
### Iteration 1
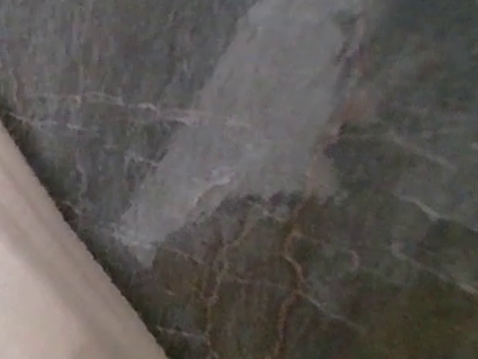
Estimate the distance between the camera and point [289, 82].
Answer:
~8.6 cm
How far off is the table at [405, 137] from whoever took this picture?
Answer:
~8.3 cm

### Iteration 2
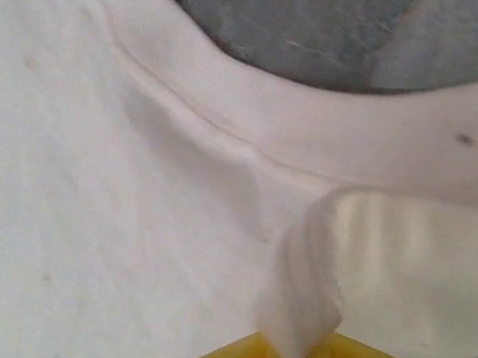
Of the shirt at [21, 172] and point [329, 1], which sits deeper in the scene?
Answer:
the shirt at [21, 172]
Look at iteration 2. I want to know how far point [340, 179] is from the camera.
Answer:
~15.1 cm

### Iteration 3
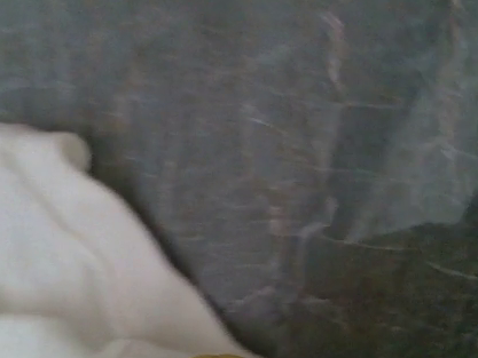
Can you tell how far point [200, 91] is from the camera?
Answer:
~11.3 cm
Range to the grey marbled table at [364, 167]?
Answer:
~9.2 cm

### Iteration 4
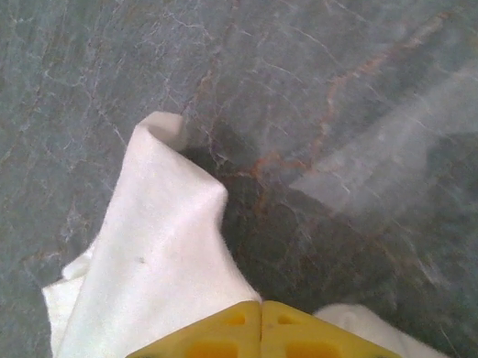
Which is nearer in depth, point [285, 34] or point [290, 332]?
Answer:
point [290, 332]
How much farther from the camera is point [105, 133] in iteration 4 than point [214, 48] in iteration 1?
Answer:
12.8 cm
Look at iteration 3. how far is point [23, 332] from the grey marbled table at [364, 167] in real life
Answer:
~12.3 cm

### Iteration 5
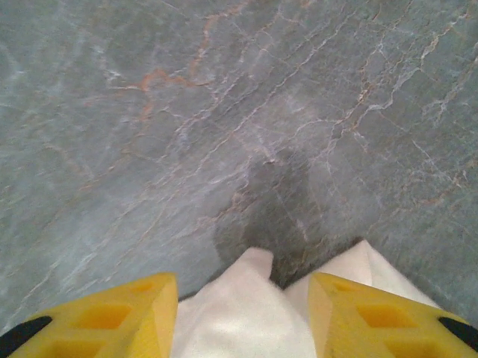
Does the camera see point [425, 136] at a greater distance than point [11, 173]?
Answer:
no

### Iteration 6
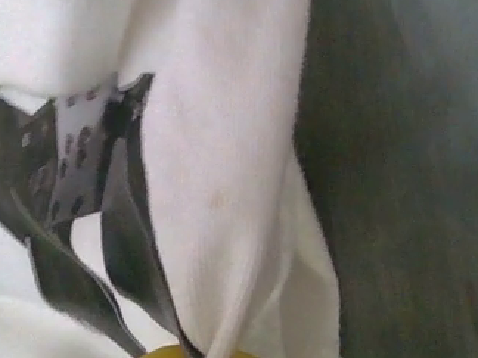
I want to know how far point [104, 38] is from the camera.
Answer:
~11.5 cm
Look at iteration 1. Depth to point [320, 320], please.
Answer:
~9.1 cm
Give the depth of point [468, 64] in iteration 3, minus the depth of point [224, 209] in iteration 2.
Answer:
-9.5 cm
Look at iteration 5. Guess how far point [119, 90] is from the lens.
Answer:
~16.5 cm
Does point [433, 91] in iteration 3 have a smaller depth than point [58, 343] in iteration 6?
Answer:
yes
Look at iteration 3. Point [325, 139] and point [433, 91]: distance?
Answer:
~2.2 cm
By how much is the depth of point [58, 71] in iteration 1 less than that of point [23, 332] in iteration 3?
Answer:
4.8 cm
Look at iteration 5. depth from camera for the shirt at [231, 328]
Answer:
~12.8 cm
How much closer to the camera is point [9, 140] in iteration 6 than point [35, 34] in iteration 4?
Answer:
10.8 cm
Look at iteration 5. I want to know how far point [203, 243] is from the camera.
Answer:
~16.1 cm
